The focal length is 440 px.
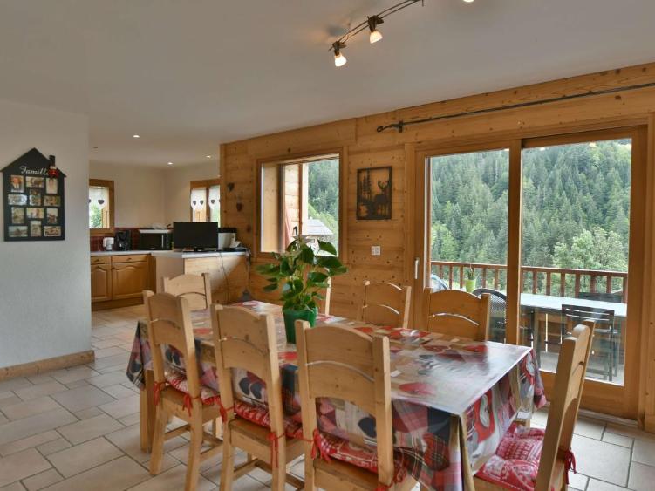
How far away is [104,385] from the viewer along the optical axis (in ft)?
12.6

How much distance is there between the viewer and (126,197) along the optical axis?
8.46 meters

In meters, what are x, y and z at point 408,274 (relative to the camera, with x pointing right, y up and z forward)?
(0.76, -0.27, 4.19)

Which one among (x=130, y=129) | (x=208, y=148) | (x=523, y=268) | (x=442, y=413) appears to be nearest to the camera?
(x=442, y=413)

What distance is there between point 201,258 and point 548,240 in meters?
3.84

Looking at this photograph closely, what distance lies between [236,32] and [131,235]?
6345mm

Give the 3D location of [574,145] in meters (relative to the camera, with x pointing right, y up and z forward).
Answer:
(1.88, 0.77, 3.43)

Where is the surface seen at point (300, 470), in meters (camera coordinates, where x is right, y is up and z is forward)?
(-0.16, -1.28, 2.53)

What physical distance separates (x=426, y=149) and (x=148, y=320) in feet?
9.24

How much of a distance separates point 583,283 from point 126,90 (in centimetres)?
396

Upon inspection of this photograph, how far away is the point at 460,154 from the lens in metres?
3.96

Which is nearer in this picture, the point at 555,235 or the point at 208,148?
the point at 555,235

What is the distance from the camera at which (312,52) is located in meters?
2.86

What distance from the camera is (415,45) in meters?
2.75

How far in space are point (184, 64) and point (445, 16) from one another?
5.75 ft

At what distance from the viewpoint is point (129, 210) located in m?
8.51

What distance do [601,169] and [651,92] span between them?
58 centimetres

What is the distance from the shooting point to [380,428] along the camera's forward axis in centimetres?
151

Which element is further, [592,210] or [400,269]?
[400,269]

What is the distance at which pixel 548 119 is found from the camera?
3421 mm

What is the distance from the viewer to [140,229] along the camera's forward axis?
845 centimetres

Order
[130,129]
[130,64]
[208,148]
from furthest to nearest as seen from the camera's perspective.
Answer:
[208,148] > [130,129] > [130,64]

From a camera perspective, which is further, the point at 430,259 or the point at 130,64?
the point at 430,259
